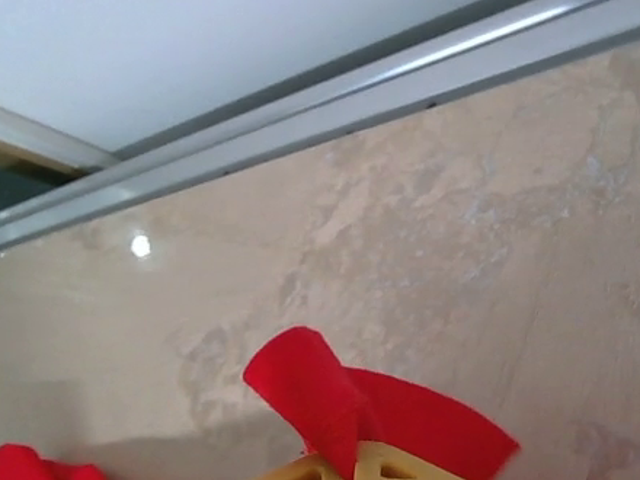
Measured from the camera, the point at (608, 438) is 24.5 centimetres away.
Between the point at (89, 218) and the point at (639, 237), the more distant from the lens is the point at (89, 218).
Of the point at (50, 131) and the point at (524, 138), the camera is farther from the point at (50, 131).
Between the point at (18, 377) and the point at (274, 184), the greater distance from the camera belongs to the point at (18, 377).
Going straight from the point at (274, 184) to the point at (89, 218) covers 22.9 centimetres.
